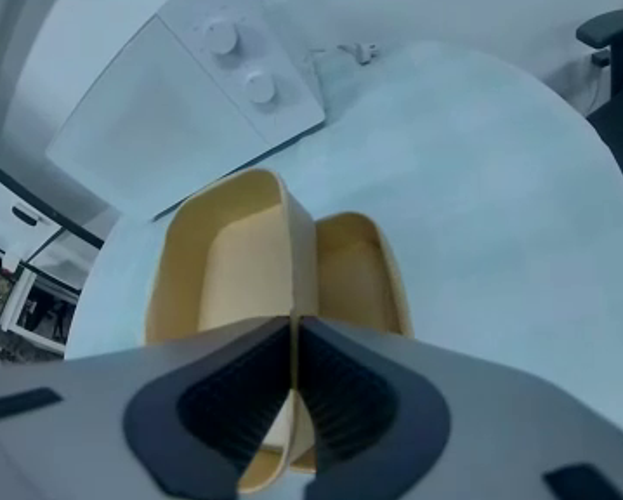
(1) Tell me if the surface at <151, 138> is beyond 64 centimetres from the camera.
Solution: no
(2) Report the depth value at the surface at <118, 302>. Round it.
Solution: Relative to the camera, the surface at <118, 302> sits at a depth of 44 centimetres.
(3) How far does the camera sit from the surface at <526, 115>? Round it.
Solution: The distance from the camera to the surface at <526, 115> is 20 centimetres.
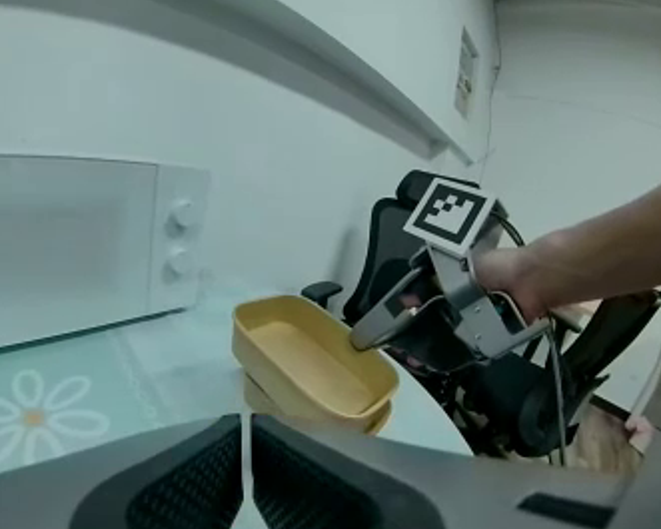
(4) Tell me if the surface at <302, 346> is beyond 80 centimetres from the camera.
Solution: no
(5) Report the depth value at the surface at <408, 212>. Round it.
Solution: Relative to the camera, the surface at <408, 212> sits at a depth of 133 centimetres.
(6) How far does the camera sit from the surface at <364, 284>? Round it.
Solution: The distance from the camera to the surface at <364, 284> is 136 centimetres.
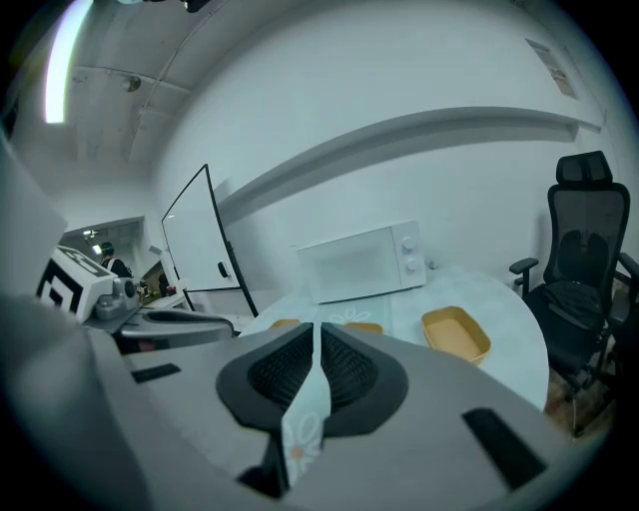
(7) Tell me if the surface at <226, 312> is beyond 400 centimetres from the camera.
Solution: no
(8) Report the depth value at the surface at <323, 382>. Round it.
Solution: Relative to the camera, the surface at <323, 382> sits at a depth of 27 centimetres.
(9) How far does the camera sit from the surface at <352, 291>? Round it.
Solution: The distance from the camera to the surface at <352, 291> is 56 centimetres.
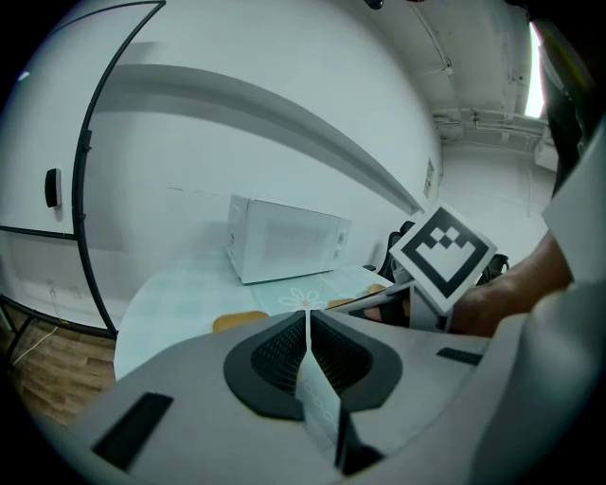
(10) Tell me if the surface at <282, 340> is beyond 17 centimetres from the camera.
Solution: no
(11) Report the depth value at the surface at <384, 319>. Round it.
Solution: Relative to the camera, the surface at <384, 319> sits at a depth of 11 centimetres.
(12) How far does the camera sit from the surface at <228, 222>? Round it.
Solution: The distance from the camera to the surface at <228, 222> is 54 centimetres.
